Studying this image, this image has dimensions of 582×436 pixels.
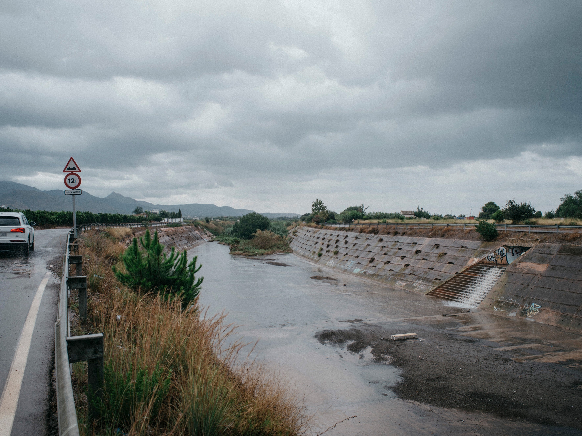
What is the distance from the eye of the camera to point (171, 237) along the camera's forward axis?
54.0m

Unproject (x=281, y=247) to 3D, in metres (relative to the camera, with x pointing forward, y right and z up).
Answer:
(58.04, -1.64, -5.09)

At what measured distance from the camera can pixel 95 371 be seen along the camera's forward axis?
3.41 meters

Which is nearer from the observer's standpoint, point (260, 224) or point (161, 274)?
point (161, 274)

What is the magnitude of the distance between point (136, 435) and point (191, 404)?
99 centimetres

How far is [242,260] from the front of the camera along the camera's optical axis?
44302mm

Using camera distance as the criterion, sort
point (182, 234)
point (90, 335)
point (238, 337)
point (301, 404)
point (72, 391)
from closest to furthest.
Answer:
point (72, 391) → point (90, 335) → point (301, 404) → point (238, 337) → point (182, 234)

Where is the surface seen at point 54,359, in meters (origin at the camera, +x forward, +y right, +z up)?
(4.84, -3.43, -2.06)

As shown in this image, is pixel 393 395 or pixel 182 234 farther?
pixel 182 234

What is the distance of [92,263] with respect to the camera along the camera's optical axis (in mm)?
11768

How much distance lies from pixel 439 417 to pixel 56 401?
7.49m

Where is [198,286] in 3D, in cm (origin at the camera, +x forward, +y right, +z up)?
(1324, -363, -271)

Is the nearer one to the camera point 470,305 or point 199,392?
point 199,392

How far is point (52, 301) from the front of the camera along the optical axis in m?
7.59

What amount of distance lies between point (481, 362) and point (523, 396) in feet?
7.75

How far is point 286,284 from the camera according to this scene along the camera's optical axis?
26.8m

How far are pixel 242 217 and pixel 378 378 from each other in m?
63.2

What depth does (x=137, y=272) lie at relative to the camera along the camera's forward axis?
9.59 metres

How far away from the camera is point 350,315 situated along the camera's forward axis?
17.7 metres

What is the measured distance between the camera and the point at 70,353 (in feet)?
10.3

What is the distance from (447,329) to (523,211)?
1863 centimetres

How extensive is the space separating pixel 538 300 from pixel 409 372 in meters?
10.9

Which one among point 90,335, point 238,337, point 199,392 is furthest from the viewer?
point 238,337
